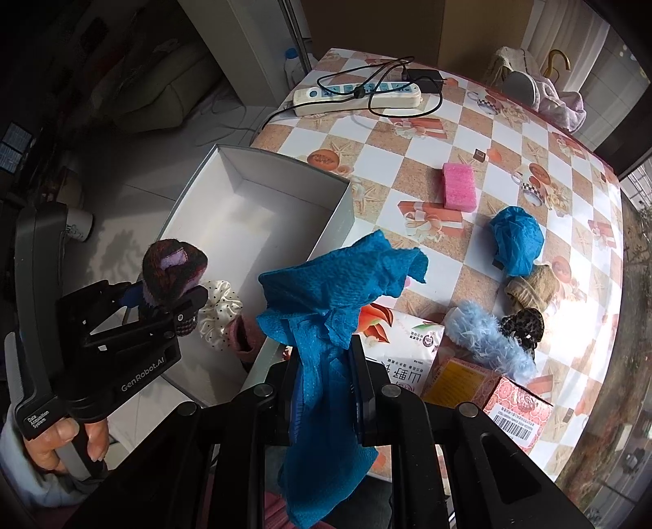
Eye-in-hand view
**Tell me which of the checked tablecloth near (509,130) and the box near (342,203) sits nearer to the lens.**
Of the checked tablecloth near (509,130) and the box near (342,203), the shallower in depth is the box.

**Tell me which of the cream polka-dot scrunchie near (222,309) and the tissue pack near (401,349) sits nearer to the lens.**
Of the cream polka-dot scrunchie near (222,309) and the tissue pack near (401,349), the shallower in depth is the tissue pack.

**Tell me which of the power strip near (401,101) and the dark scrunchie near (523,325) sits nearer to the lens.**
Of the power strip near (401,101) and the dark scrunchie near (523,325), the shallower in depth is the dark scrunchie.

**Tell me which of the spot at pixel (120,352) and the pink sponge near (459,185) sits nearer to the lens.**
Of the spot at pixel (120,352) and the pink sponge near (459,185), the shallower in depth is the spot at pixel (120,352).

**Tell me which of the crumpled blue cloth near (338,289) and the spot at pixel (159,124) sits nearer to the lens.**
Of the crumpled blue cloth near (338,289) and the spot at pixel (159,124), the shallower in depth is the crumpled blue cloth near (338,289).

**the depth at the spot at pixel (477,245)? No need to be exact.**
The camera is separated from the spot at pixel (477,245) by 0.30 meters.

